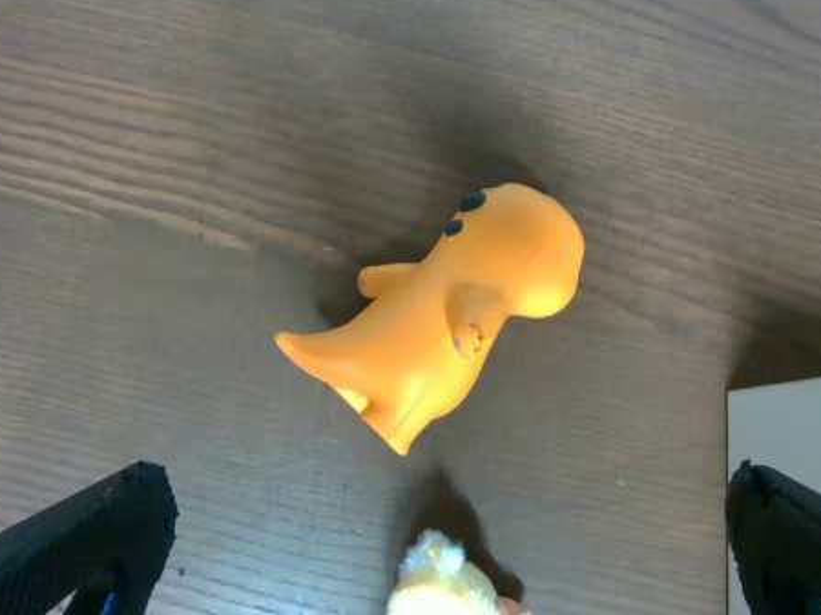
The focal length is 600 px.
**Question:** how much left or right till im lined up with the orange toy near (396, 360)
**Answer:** Left by 1.9 centimeters

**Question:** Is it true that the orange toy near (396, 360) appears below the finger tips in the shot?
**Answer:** No

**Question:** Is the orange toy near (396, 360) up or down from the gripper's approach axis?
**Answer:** Down

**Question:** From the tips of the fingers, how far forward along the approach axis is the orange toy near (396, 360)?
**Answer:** 13.5 centimeters

